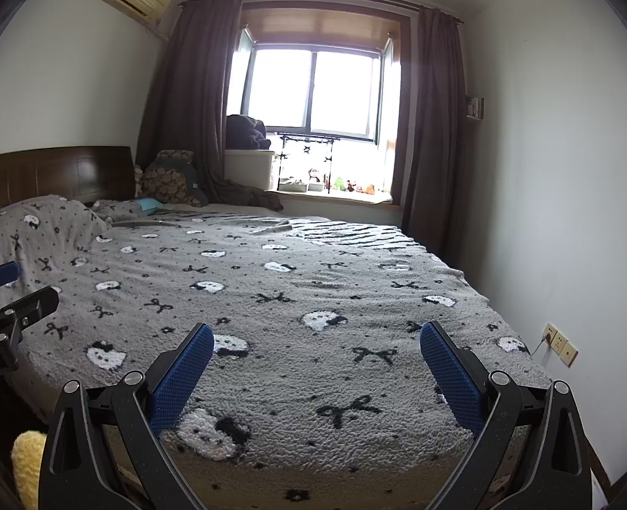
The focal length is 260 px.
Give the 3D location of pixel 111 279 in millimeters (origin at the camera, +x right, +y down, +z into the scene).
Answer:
(-596, 72, 580)

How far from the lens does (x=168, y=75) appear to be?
1474 millimetres

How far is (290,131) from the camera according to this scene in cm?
236.2

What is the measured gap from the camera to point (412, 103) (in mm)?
1613

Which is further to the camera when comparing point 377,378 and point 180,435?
point 377,378

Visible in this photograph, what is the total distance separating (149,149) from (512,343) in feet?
7.872

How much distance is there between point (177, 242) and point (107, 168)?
1.070 m

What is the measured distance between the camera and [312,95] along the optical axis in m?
2.259

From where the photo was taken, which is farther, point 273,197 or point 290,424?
point 273,197

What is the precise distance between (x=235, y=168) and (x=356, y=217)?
99.0cm

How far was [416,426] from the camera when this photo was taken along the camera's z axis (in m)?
0.267

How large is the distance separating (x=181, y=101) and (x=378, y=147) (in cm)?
188.6

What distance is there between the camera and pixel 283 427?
27.1cm

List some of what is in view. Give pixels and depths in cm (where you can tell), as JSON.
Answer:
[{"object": "socket", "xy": [558, 342]}, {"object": "grey cat-and-bow blanket", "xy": [315, 280], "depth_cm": 71.9}]

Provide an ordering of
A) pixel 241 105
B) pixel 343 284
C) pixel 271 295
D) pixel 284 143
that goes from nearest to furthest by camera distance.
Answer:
pixel 271 295
pixel 343 284
pixel 284 143
pixel 241 105

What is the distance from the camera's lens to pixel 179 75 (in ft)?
4.806

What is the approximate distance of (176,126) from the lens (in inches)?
63.79

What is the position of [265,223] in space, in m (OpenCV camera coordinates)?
(-0.253, -0.166, 1.330)
